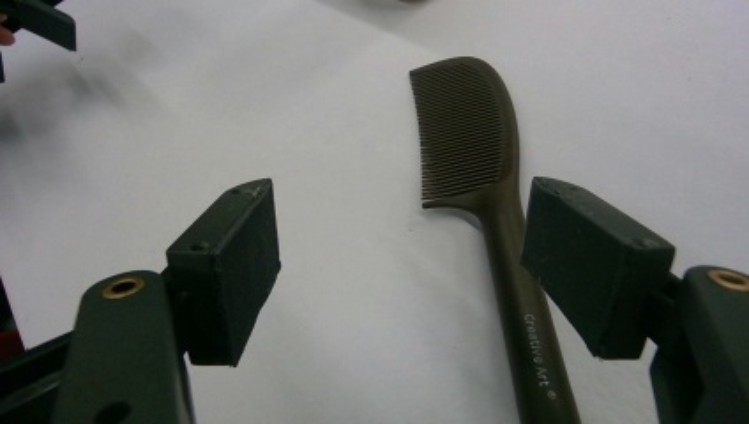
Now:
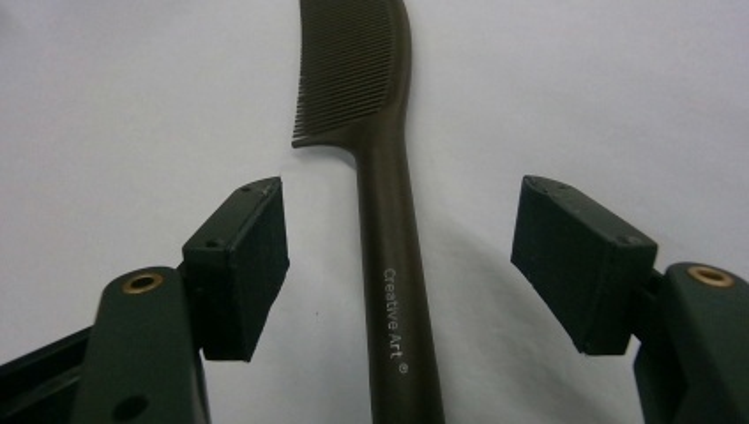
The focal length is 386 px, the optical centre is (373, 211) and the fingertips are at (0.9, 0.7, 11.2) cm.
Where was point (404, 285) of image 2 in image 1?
[540, 327]
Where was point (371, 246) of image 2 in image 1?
[507, 296]
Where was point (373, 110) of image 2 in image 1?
[492, 179]
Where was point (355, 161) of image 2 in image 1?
[481, 223]
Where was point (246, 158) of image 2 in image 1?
[378, 214]
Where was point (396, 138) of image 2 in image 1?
[516, 205]
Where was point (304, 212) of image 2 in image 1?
[435, 263]
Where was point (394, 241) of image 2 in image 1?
[529, 292]
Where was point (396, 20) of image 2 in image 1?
[502, 101]
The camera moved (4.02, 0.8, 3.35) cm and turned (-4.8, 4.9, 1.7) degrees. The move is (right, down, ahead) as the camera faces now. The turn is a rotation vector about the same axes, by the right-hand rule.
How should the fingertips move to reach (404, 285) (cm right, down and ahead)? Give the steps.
In image 1: (540, 327)
Lens distortion: small
Without the rotation = (540, 327) rotated by (4.8, -4.9, -1.7) degrees = (502, 285)
Shift in x = 502 - 404 = 98 px
Pixels from centre = 502 - 373 = 129 px
Depth = (focal length * move right - pixels from centre * move ahead) / shift = (386 * 4.02 - 129 * 3.35) / 98 = (1551.72 - 432.15) / 98 = 1119.57 / 98 = 11.4 cm
Right of the camera = (x - centre x) * depth / focal length = (404 - 373) * 11.4 / 386 = 0.9 cm
Down from the camera = (y - centre y) * depth / focal length = (285 - 211) * 11.4 / 386 = 2.2 cm
From the fingertips = (right, down, depth) - fingertips = (0.9, 2.2, 11.4) - (0.9, 0.7, 11.2) = (0.0, 1.5, 0.2) cm
Would the fingertips close on that exact spot? maybe
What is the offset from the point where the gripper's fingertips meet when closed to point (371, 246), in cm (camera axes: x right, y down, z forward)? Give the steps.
In image 1: (507, 296)
Lens distortion: small
Without the rotation = (507, 296) rotated by (4.8, -4.9, -1.7) degrees = (471, 258)
Shift in x = 471 - 371 = 100 px
Pixels from centre = 471 - 373 = 98 px
Depth = (focal length * move right - pixels from centre * move ahead) / shift = (386 * 4.02 - 98 * 3.35) / 100 = (1551.72 - 328.3) / 100 = 1223.42 / 100 = 12.2 cm
Right of the camera = (x - centre x) * depth / focal length = (371 - 373) * 12.2 / 386 = -0.1 cm
Down from the camera = (y - centre y) * depth / focal length = (246 - 211) * 12.2 / 386 = 1.1 cm
From the fingertips = (right, down, depth) - fingertips = (-0.1, 1.1, 12.2) - (0.9, 0.7, 11.2) = (-1.0, 0.4, 1.0) cm
Would the fingertips close on that exact spot? maybe
